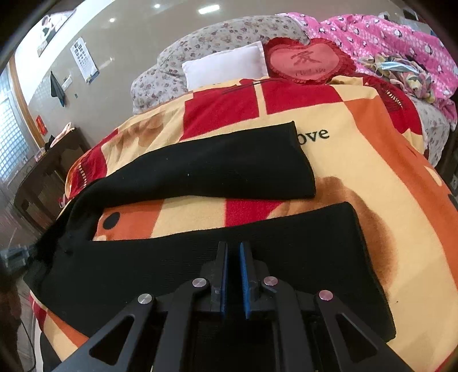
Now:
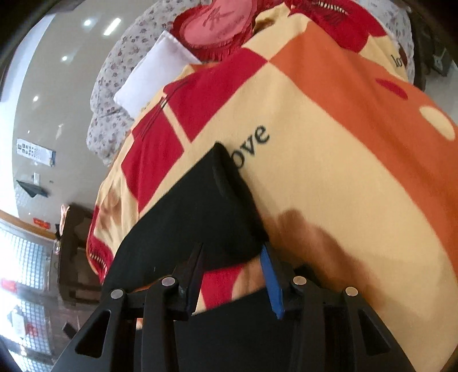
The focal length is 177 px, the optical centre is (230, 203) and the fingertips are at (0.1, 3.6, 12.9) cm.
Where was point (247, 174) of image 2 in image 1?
[306, 150]
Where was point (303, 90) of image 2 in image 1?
[358, 127]
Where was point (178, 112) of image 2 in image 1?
[266, 93]
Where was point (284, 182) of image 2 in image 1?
[332, 163]
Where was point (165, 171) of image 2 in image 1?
[232, 121]
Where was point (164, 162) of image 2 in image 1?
[235, 115]
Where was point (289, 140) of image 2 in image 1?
[341, 144]
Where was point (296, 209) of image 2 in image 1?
[337, 177]
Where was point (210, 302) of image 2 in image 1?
[233, 221]
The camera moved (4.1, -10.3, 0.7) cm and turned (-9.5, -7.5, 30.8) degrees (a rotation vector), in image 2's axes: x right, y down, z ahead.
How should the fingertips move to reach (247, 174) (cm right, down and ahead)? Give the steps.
Match in image 1: (306, 150)
Lens distortion: too large to triangulate
Depth by eye ≈ 14.8 cm
Right of the camera = (x − centre x) × depth ÷ focal length = (247 − 230) × 14.8 ÷ 177 = 1.4 cm
Down from the camera = (y − centre y) × depth ÷ focal length = (174 − 203) × 14.8 ÷ 177 = -2.4 cm
Offset = (right, down, depth) − fingertips = (1.4, -2.4, 14.8) − (0.1, 3.6, 12.9) = (1.3, -6.0, 1.9) cm
Is that point where the fingertips would close? no
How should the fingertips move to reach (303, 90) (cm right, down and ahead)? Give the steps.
Match in image 1: (358, 127)
Lens distortion: too large to triangulate
Depth by eye ≈ 11.8 cm
Right of the camera ≈ 6.2 cm
Down from the camera ≈ -9.5 cm
Offset = (right, down, depth) − fingertips = (6.2, -9.5, 11.8) − (0.1, 3.6, 12.9) = (6.1, -13.1, -1.1) cm
Is that point where the fingertips would close? no
